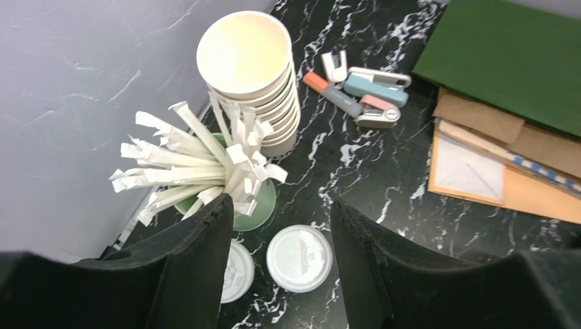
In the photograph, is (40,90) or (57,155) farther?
(57,155)

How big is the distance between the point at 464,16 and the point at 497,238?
36.8 cm

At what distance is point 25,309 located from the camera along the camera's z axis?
34 millimetres

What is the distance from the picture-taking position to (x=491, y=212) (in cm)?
44.2

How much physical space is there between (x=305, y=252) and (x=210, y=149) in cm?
20.7

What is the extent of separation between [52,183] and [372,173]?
444 millimetres

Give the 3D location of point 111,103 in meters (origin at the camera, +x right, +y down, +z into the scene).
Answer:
(-0.230, -0.084, 0.388)

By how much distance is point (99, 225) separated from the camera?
47.4cm

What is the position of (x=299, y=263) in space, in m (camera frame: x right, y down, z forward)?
(0.020, 0.135, 0.417)

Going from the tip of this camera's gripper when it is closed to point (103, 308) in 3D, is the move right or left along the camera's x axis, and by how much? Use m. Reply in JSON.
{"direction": "left", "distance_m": 0.028}

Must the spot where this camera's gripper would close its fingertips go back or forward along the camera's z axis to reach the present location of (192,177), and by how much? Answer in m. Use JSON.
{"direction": "forward", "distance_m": 0.141}

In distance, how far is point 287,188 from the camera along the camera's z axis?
1.583 ft

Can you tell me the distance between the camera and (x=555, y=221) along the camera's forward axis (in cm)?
43.0

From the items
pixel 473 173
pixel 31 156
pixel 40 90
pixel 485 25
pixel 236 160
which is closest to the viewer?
pixel 236 160

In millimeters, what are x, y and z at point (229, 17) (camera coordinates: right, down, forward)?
(-53, -142, 280)

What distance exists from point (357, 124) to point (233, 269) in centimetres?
30.1

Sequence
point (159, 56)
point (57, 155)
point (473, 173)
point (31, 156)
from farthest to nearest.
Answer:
point (473, 173) > point (159, 56) > point (57, 155) > point (31, 156)

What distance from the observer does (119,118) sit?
1.347 feet

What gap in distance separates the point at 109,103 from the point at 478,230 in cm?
55.1

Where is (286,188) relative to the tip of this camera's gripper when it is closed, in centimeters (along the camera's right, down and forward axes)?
(0.4, 1.6, 33.4)

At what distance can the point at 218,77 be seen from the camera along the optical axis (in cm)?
27.0

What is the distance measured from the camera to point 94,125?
1.243 feet

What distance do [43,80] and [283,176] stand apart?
26.6 cm

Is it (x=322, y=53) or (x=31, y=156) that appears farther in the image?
(x=322, y=53)

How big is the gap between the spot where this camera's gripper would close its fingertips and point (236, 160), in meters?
0.129

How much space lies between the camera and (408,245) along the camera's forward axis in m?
0.086

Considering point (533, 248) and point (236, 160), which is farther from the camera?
point (533, 248)
